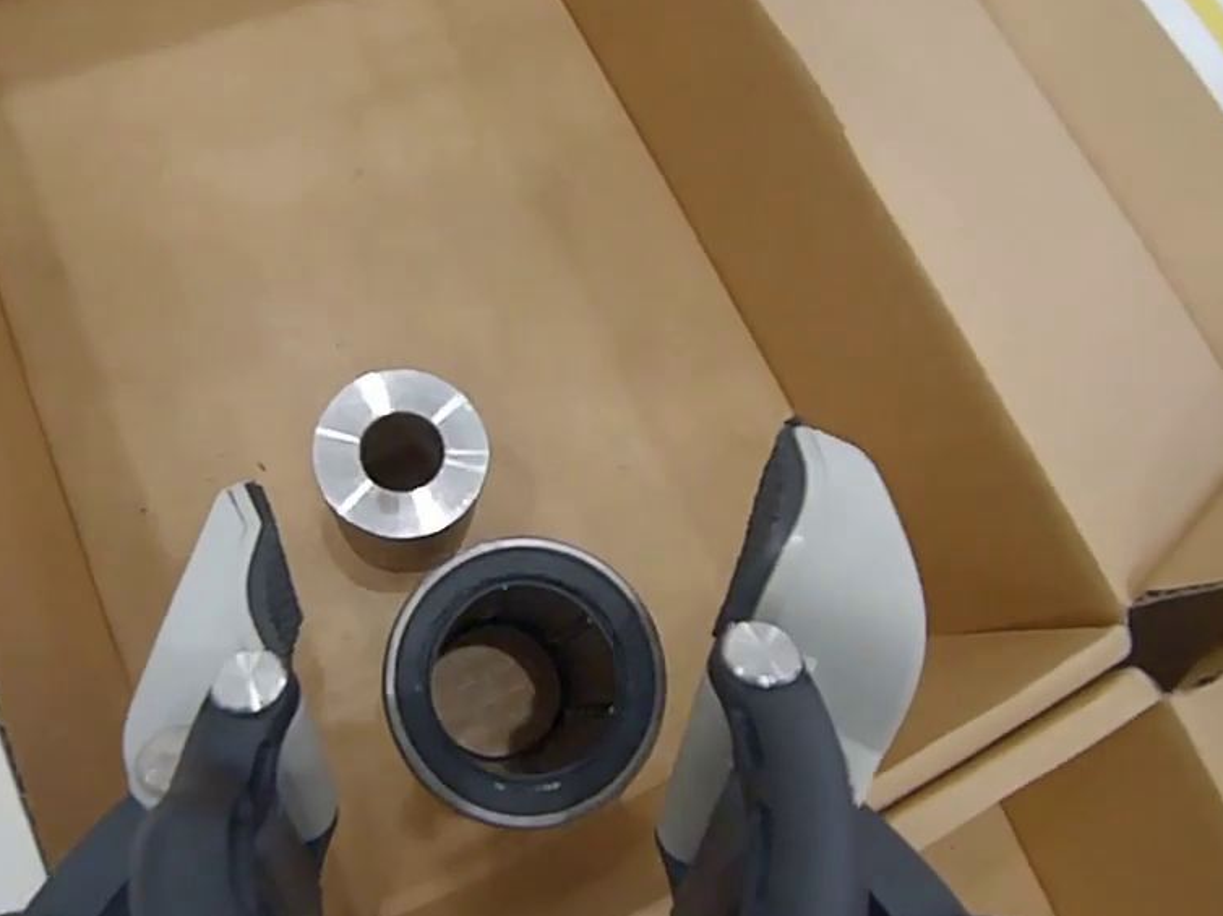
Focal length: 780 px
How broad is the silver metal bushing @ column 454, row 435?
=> 1.5 inches
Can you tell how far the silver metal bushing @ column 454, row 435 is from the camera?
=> 6.6 inches
